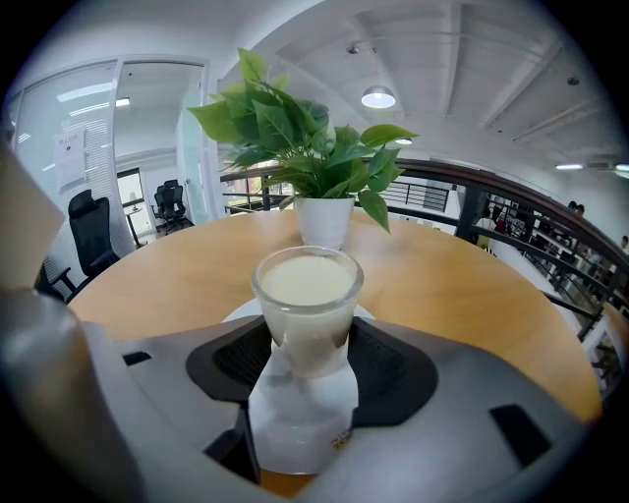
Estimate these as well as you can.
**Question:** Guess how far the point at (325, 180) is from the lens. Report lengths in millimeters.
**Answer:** The depth of the point at (325, 180) is 195 millimetres.

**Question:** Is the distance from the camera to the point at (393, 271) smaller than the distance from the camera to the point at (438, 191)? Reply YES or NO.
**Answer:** YES

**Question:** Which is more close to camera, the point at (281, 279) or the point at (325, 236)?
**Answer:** Measured from the camera, the closer of the point at (281, 279) and the point at (325, 236) is the point at (281, 279).

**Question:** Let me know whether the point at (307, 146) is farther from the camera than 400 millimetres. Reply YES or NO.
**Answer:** NO

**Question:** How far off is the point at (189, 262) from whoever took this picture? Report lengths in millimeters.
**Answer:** Relative to the camera, the point at (189, 262) sits at a depth of 223 millimetres.

